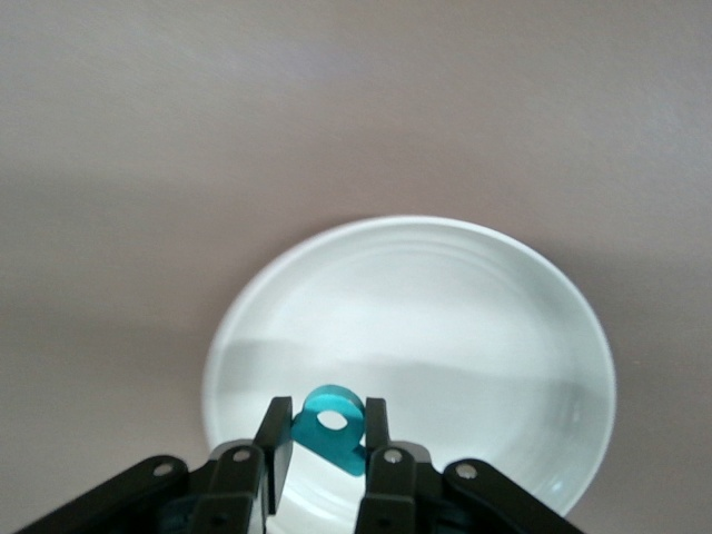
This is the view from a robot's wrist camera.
Q1. So how far is the beige plate at <555, 302> from the point at <643, 61>? Roughly is fine.
A1. 11cm

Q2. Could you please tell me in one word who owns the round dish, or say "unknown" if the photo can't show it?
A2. Unknown

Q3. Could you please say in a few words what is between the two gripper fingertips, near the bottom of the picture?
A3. A small teal piece with a hole

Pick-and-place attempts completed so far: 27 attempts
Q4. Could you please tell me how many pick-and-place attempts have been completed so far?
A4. 27 attempts

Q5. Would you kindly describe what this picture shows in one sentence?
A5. A black two-fingered gripper holds a small teal object with a hole in it above a round white plate on a plain greyish-beige surface.

